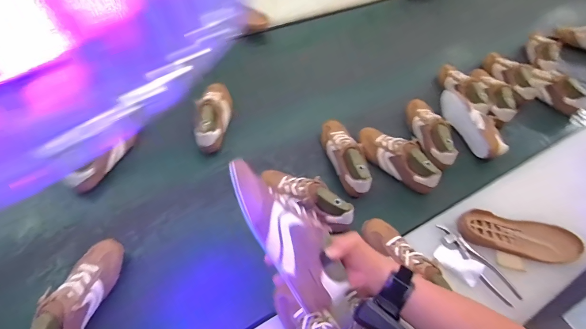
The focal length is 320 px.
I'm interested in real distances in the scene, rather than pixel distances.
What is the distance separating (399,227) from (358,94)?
46.1cm

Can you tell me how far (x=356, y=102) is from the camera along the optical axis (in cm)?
109.4

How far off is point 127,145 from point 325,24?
69.2 cm

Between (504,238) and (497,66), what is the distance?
695mm

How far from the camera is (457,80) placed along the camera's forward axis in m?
0.999

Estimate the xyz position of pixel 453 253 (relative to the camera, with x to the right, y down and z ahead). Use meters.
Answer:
(0.341, 0.189, 0.670)

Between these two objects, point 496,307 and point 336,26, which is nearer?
point 496,307

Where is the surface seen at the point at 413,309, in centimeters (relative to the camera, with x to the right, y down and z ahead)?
(16.5, 19.8, 43.2)

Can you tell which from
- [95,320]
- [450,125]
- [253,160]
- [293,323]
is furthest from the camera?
[450,125]

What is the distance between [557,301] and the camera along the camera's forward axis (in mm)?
745

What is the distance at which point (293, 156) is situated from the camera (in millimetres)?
860

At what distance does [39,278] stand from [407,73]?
3.499ft

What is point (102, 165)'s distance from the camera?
74.9 centimetres

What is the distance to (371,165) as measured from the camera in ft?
2.912

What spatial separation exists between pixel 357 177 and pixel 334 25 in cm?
53.6

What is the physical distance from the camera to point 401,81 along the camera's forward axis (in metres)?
1.009

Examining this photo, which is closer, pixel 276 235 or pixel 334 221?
pixel 276 235

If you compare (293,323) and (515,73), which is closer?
(293,323)

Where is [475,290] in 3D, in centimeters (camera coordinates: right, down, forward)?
(36.4, 25.1, 62.9)

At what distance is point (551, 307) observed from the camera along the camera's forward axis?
741 mm

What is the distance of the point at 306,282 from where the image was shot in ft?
1.368

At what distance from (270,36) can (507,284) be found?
924 millimetres

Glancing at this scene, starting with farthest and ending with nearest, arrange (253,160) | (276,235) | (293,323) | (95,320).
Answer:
(253,160)
(95,320)
(293,323)
(276,235)
